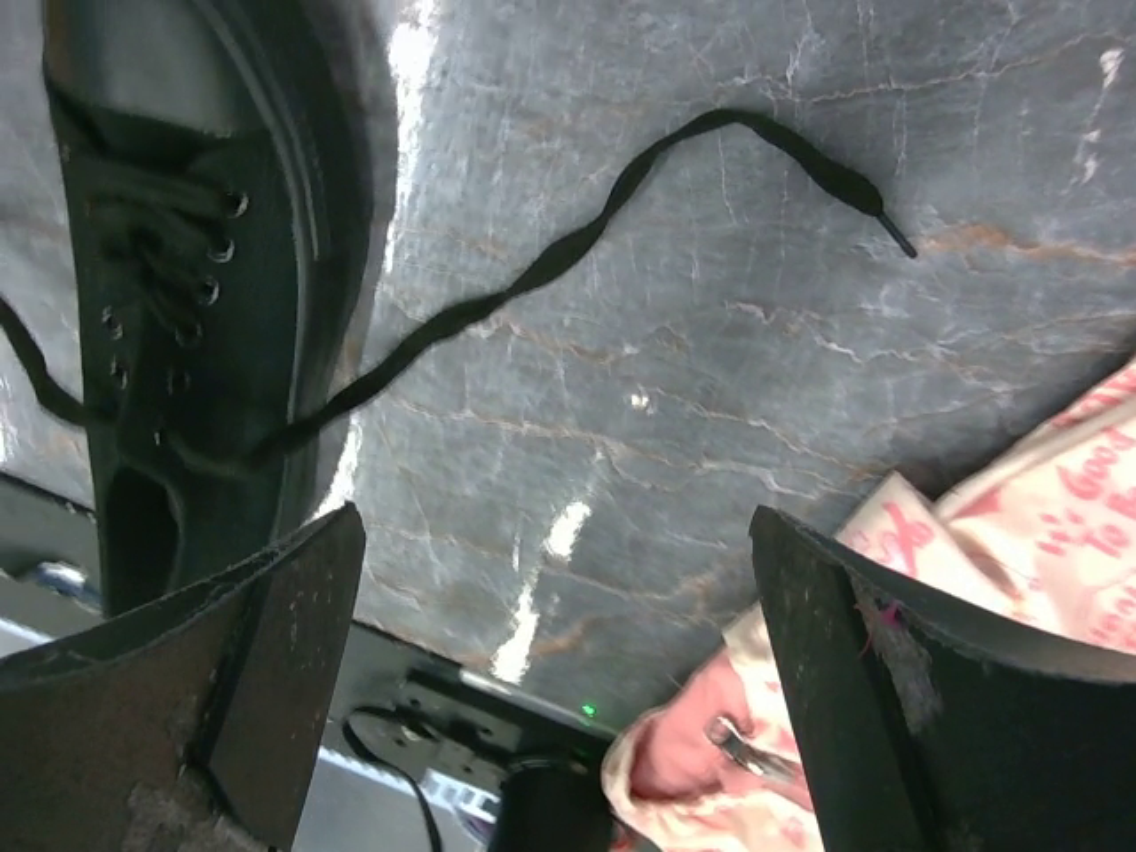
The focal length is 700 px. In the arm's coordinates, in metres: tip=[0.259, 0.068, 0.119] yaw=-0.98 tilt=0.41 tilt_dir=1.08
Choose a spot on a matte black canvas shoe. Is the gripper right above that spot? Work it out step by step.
Matte black canvas shoe: at (219, 178)
Spot straight below the gripper: (619, 337)
Error right in the image ≈ -0.111 m
Error up in the image ≈ 0.057 m
Image right, in the arm's axes = (cos(yaw), sin(yaw)) = (cos(-0.98), sin(-0.98)) = (0.557, -0.830)
Image up, in the arm's axes = (-sin(yaw), cos(yaw)) = (0.830, 0.557)
Move = error right × image right + error up × image up = -0.111 × (0.557, -0.830) + 0.057 × (0.830, 0.557) = (-0.015, 0.124) m
Goal = tip + move = (0.259, 0.068) + (-0.015, 0.124) = (0.244, 0.192) m
Length of the move = √((-0.015)² + 0.124²) = 0.125 m
Lined up (within 0.02 m)? 0.125 ≥ 0.02, so no
